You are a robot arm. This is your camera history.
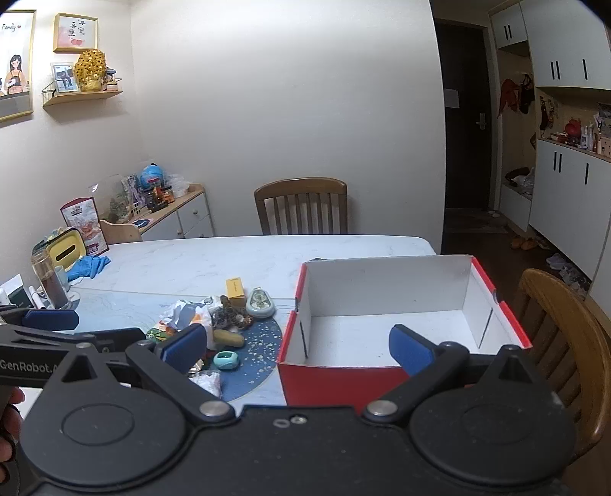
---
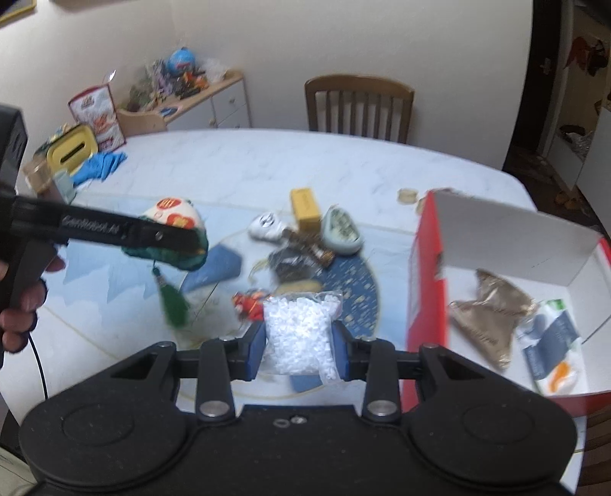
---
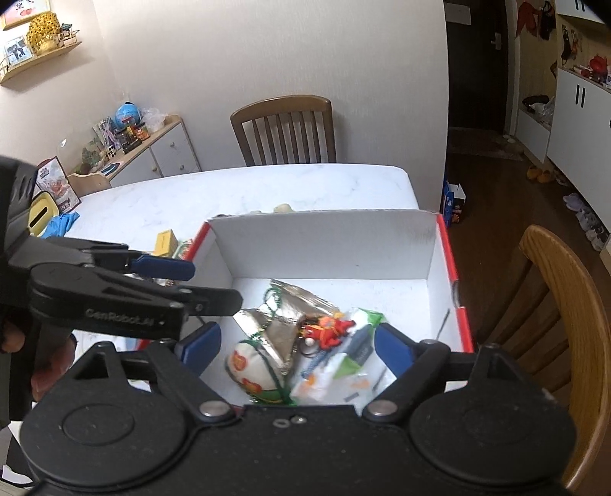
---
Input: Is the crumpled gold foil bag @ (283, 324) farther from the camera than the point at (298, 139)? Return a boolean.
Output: False
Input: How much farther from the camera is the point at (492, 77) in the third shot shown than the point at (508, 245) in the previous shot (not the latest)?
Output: 61.7 in
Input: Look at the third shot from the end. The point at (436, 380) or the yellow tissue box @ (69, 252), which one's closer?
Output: The point at (436, 380)
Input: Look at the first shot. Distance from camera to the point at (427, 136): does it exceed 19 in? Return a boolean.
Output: True
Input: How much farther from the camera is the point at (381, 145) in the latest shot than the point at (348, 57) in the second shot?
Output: 10.0 in
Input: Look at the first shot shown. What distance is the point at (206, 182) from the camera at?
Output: 58.5 in
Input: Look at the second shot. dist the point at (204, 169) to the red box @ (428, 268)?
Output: 19.1 in
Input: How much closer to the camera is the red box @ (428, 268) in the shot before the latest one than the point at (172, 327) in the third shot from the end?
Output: 7.6 in
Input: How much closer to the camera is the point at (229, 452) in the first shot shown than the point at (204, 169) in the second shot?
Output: 20.1 in
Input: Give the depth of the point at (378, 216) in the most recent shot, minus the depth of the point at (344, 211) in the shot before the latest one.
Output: -4.2 in
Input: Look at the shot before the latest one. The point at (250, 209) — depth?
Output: 17.6 in
